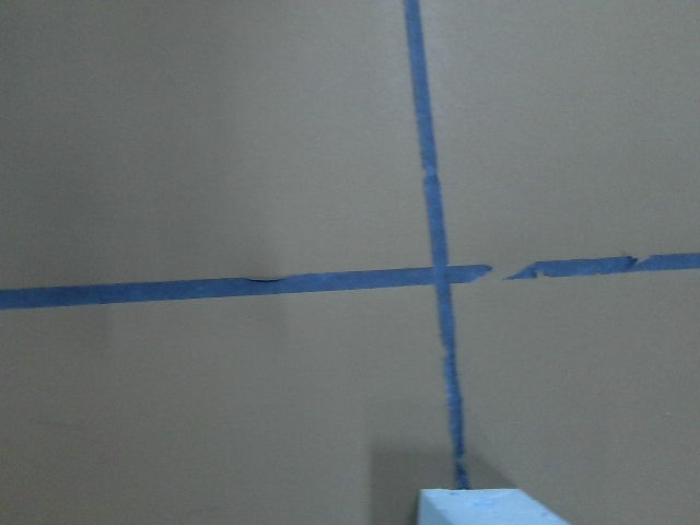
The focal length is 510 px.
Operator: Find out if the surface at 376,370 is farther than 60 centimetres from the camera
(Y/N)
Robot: N
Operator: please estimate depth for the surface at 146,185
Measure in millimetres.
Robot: about 286 millimetres
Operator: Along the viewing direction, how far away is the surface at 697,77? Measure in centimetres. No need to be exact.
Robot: about 35 centimetres
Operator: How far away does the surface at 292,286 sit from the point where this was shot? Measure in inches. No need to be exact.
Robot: about 12 inches
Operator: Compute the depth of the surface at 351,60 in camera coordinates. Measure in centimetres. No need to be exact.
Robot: about 31 centimetres
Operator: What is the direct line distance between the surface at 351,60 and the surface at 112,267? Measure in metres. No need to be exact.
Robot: about 0.18 metres
